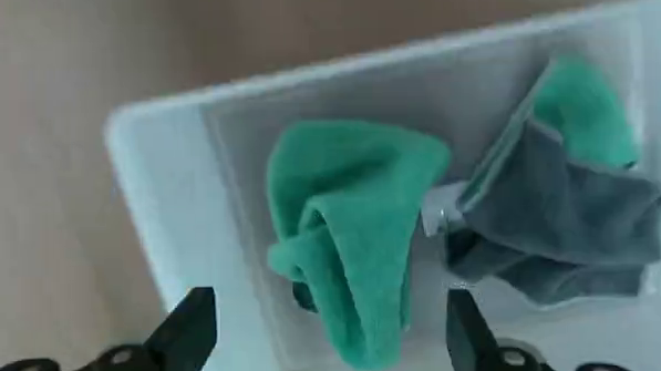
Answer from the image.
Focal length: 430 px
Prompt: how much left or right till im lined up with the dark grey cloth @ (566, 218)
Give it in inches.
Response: 5.3 in right.

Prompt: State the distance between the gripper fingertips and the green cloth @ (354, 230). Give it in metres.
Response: 0.093 m.

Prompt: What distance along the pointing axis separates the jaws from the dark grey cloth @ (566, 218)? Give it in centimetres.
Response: 10.9 cm.

